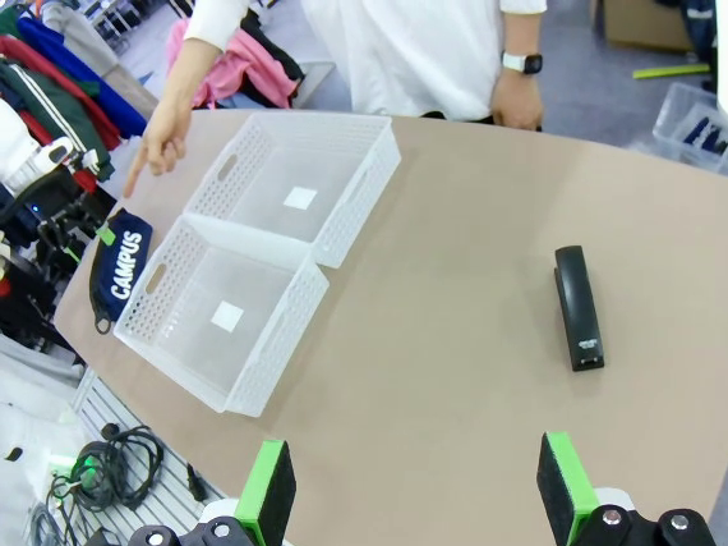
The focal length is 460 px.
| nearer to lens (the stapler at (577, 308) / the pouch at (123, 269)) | The stapler. |
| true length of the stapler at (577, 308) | 11.9 centimetres. |
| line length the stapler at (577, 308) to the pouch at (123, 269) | 74.1 centimetres. |
